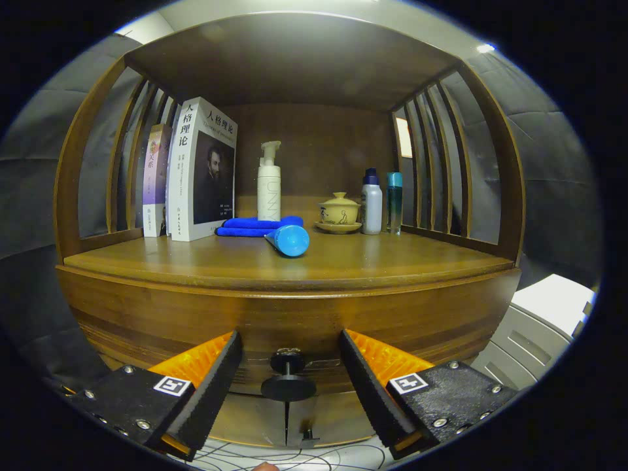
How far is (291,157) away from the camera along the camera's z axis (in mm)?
467

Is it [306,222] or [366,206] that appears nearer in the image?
[366,206]

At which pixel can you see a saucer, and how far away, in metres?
[339,229], 0.376 metres

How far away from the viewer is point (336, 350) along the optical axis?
0.137m

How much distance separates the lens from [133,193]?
0.825 ft

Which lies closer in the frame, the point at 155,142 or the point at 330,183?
the point at 155,142

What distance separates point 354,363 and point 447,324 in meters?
0.110

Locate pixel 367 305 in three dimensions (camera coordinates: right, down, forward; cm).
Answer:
(3.8, 5.4, 13.7)

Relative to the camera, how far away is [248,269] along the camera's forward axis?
0.505 feet

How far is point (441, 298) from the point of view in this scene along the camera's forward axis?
146 mm

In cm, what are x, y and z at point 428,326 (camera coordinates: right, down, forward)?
(10.1, 8.6, 14.8)

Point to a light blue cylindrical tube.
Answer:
[289,241]

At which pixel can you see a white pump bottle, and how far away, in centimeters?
(269, 184), 36.7 centimeters

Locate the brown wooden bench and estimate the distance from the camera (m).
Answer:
(399, 261), 0.193 m

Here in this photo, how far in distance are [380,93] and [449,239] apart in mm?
383

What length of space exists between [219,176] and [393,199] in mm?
341

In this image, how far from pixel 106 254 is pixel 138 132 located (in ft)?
0.804

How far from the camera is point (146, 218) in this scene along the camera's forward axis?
281 mm

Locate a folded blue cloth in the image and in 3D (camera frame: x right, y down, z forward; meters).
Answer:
[252, 226], at (-0.098, -0.018, 0.334)

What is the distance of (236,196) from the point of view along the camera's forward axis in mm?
462

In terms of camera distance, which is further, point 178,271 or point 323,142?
point 323,142

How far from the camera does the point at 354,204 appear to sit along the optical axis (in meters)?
0.376
